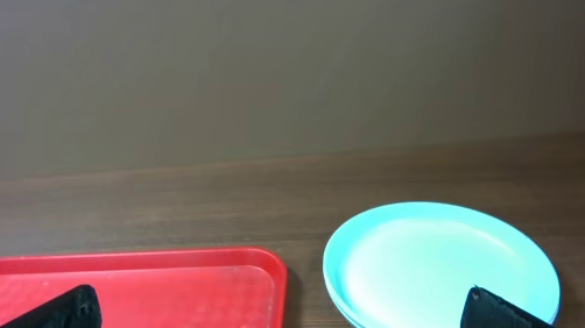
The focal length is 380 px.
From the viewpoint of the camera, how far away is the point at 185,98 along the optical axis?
0.596 meters

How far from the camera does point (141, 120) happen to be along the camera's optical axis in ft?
2.032

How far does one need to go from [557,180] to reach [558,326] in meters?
0.239

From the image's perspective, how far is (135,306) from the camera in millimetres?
350

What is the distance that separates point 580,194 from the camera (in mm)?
436

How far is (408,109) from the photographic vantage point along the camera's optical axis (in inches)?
22.89

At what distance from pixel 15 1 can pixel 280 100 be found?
1.385 ft

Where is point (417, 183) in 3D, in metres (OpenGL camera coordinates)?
(0.164, -0.025, -0.501)

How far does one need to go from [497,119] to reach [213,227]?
44.7 centimetres

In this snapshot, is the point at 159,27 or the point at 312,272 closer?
the point at 312,272

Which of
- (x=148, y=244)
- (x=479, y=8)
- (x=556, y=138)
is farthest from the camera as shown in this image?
(x=556, y=138)

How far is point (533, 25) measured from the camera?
51.8 centimetres

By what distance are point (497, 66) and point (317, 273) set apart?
404mm

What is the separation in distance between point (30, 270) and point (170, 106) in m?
0.303

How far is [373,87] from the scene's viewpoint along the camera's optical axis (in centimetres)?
57.0

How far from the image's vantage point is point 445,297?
0.316 meters

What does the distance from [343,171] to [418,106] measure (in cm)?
15.5

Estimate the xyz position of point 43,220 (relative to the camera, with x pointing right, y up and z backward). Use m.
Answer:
(-0.355, -0.081, -0.524)

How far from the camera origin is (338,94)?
57.8cm

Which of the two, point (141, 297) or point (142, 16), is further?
point (142, 16)

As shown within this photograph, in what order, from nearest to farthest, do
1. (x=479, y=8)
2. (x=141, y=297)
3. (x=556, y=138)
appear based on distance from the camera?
(x=141, y=297) → (x=479, y=8) → (x=556, y=138)

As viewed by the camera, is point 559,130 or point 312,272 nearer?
point 312,272

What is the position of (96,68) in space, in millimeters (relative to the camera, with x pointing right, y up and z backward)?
(-310, 152, -585)
